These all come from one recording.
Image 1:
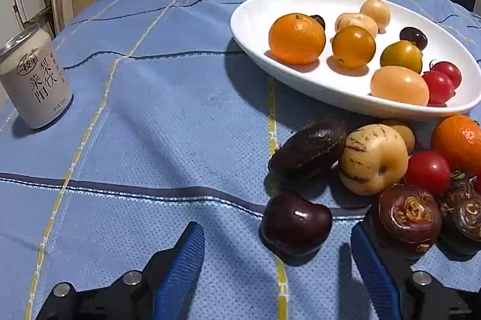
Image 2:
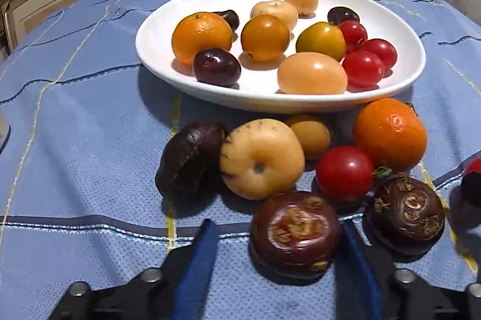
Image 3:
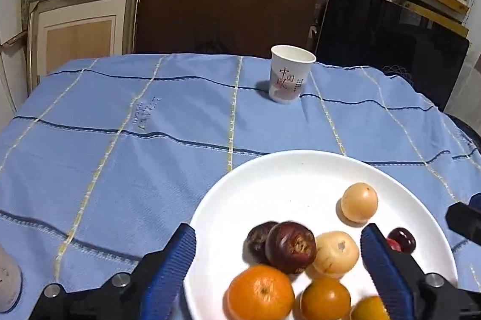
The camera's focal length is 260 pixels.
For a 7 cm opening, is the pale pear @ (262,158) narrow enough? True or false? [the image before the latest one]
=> True.
